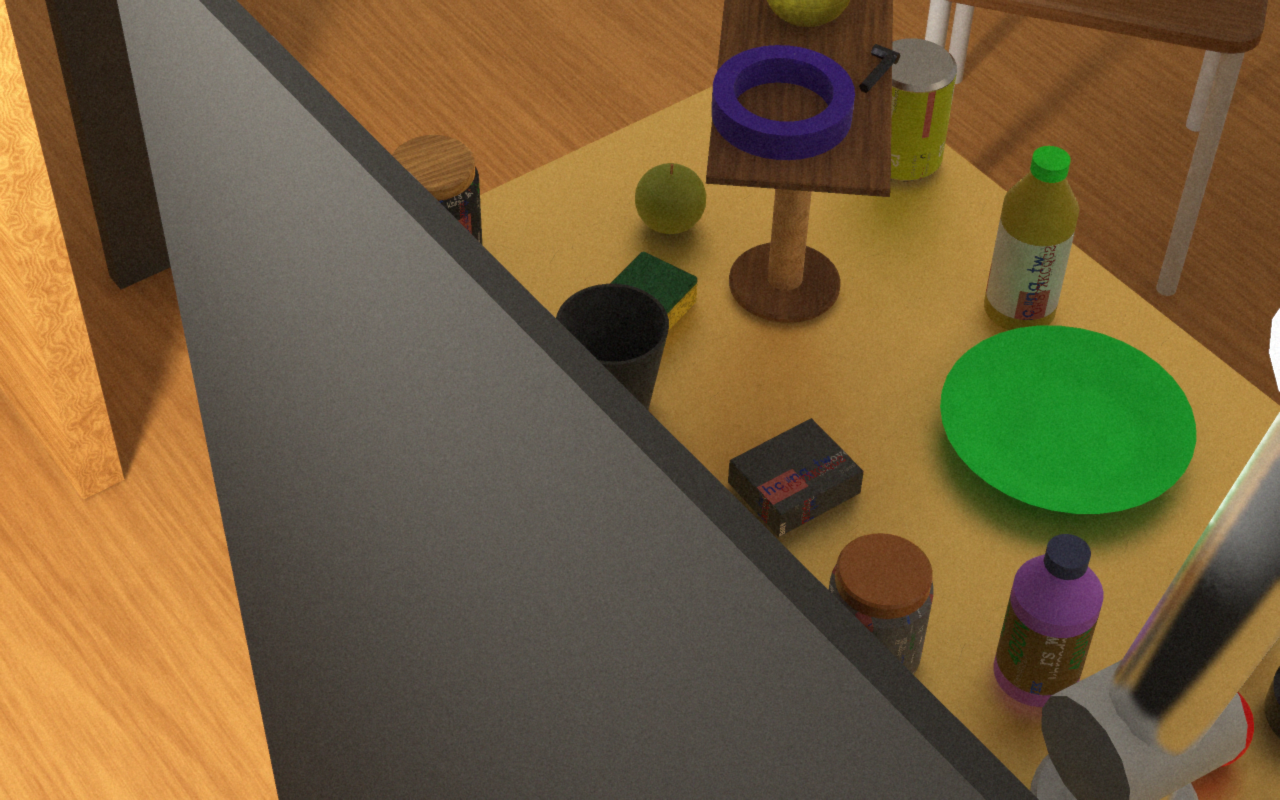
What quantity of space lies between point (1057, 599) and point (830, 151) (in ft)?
1.250

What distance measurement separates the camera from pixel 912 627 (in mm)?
1461

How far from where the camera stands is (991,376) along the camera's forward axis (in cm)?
171.3

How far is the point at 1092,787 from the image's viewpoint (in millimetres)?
1334

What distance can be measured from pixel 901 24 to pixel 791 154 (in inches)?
75.60

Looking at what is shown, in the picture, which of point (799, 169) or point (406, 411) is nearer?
point (406, 411)

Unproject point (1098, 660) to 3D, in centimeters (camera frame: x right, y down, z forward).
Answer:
(33.6, 19.1, 153.5)

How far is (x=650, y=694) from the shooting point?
1.253 m

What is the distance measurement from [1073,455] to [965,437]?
8.8cm

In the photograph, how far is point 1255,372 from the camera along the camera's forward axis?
9.479 ft

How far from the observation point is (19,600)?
2585 millimetres

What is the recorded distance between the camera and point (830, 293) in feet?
5.839

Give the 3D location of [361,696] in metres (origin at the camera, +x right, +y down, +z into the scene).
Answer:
(-0.241, 0.257, 1.811)

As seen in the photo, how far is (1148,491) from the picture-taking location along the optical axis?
1.621m

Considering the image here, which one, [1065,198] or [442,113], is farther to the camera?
[442,113]

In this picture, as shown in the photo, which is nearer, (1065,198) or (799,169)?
(799,169)

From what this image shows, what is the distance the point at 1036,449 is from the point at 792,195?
28.4 cm
